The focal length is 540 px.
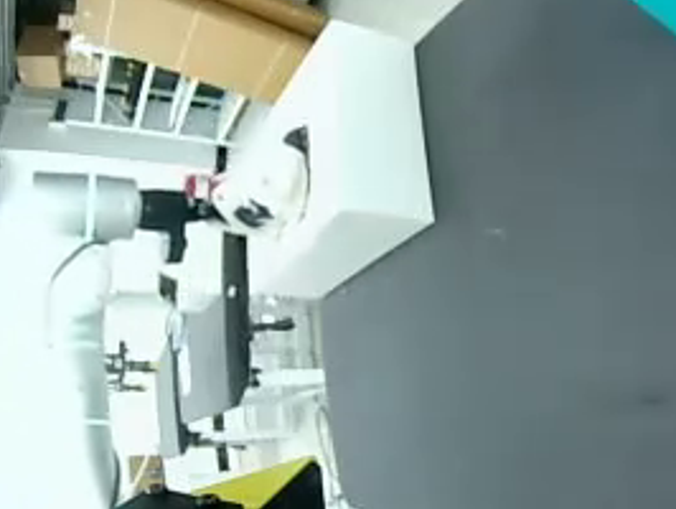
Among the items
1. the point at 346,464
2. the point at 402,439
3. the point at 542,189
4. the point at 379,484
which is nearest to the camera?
the point at 542,189

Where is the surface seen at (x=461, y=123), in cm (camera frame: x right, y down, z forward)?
(15.3, -17.0, 66.9)

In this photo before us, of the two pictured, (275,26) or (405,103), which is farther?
(275,26)

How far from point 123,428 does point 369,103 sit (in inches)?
154.87

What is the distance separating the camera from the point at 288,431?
3289 millimetres

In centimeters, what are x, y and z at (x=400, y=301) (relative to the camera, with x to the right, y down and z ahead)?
(8.8, 6.6, 76.1)

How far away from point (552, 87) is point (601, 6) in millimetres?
105

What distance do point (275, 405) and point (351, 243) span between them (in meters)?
2.91

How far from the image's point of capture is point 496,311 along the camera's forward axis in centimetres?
57.6

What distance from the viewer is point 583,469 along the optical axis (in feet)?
1.46

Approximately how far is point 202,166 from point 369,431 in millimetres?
4733

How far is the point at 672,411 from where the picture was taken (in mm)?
367

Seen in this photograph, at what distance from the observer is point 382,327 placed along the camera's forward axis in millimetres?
806

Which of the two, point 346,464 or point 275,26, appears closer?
point 346,464

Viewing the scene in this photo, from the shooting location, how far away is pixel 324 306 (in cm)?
100.7

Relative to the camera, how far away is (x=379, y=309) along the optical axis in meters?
0.82

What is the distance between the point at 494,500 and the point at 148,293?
395.7 centimetres

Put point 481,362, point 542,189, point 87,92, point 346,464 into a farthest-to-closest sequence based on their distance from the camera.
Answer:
point 87,92 → point 346,464 → point 481,362 → point 542,189

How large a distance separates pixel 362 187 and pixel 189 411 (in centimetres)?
202.9

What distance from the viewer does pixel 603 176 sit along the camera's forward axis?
1.493 feet

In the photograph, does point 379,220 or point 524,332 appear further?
point 379,220

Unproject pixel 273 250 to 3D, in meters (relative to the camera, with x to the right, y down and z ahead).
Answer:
(-0.105, -0.007, 0.860)

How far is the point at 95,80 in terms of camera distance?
4668mm
